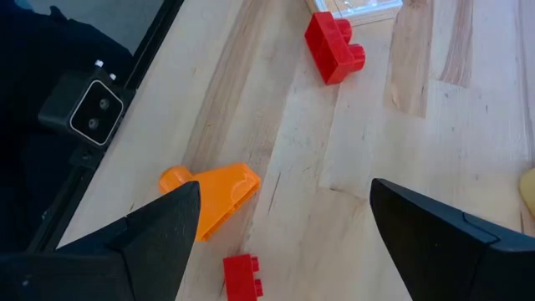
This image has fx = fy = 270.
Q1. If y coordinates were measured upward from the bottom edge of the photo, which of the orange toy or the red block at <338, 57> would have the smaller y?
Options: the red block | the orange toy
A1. the orange toy

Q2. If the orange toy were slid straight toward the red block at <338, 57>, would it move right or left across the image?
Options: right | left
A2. right

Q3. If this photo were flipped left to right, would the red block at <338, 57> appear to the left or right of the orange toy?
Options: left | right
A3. left

